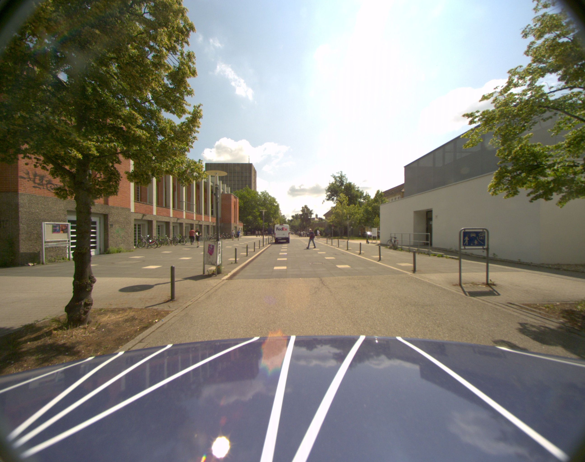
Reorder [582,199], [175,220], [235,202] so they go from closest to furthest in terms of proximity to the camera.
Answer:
[582,199]
[175,220]
[235,202]

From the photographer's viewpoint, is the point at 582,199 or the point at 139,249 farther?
the point at 139,249

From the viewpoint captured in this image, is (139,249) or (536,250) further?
(139,249)

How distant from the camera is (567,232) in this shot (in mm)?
8523

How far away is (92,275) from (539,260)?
58.8ft

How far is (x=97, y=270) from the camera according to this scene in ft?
28.2

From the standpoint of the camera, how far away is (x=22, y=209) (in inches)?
342

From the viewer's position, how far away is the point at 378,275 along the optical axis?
25.2 feet

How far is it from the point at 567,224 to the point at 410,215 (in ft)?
30.3

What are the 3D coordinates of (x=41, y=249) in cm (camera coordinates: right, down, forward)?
(-1148, 74, 934)

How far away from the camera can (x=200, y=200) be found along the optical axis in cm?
3685

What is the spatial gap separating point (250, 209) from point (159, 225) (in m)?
52.2

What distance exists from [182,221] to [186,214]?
58.0 inches

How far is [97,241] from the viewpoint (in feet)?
41.0

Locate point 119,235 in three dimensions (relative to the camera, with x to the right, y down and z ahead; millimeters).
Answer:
(-11575, 148, 13625)

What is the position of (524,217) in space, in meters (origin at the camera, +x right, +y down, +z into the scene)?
(10.17, -0.68, 9.05)

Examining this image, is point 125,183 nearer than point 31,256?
Yes

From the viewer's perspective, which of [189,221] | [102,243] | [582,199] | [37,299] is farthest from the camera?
[189,221]

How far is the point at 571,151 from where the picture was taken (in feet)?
12.3

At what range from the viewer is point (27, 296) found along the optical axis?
17.6 feet

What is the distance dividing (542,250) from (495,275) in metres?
3.45

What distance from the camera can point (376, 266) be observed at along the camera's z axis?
943 cm

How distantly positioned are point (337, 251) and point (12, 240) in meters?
17.3
